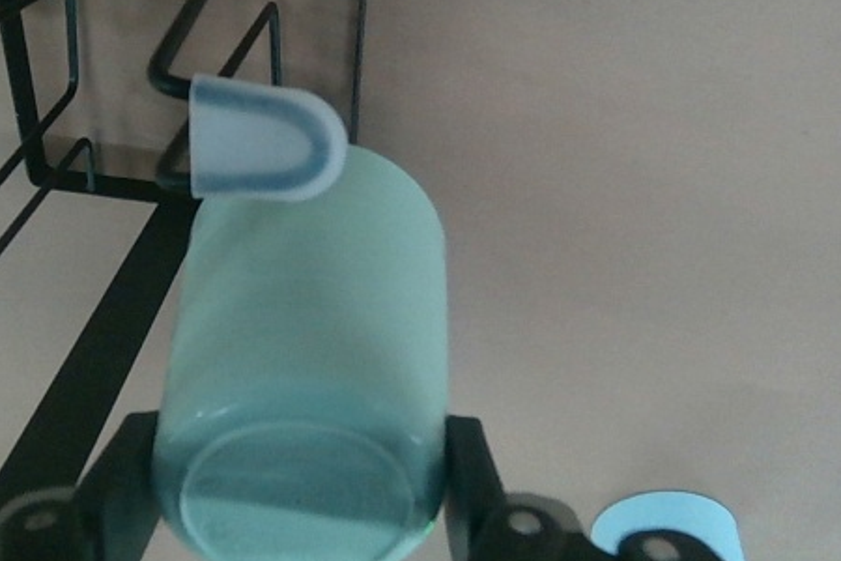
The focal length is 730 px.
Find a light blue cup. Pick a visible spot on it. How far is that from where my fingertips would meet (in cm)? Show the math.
Where the fingertips would meet: at (308, 451), depth ≈ 16.4 cm
Light blue cup: at (299, 436), depth ≈ 12.8 cm
Forward = object depth - fingertip depth = 12.8 - 16.4 = -3.6 cm
Right of the fingertips ≈ 0.1 cm
Down from the fingertips ≈ -1.6 cm
Straight-line distance = √(forward² + right² + down²) = √((-3.6)² + 0.1² + (-1.6)²) = 3.9 cm
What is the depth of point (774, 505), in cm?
37.5
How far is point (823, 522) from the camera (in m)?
0.379
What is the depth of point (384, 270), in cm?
15.9
